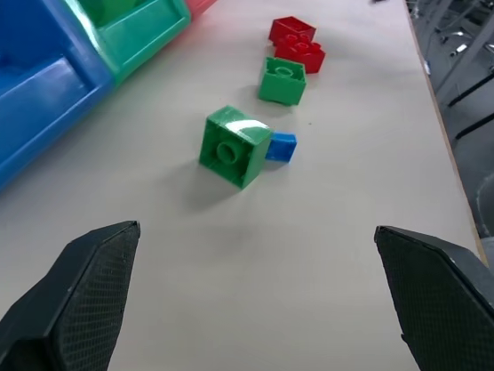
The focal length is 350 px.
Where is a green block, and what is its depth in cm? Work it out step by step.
Location: (236, 141)
Endpoints: (205, 131), (263, 161)
Size in the image = sqrt((263 - 205)^2 + (161 - 131)^2) = 65 px
Physical size: about 3.7 cm
Distance from the camera = focal length * physical size / size in the image = 350 * 3.7 / 65 = 19.9 cm
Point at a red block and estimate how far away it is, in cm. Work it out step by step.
Location: (283, 27)
Endpoints: (270, 32), (311, 26)
Size in the image = sqrt((311 - 270)^2 + (32 - 26)^2) = 41 px
Physical size: about 3.9 cm
Distance from the camera = focal length * physical size / size in the image = 350 * 3.9 / 41 = 33.3 cm
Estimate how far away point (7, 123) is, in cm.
14.1
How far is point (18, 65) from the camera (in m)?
0.188
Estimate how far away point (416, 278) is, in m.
0.081
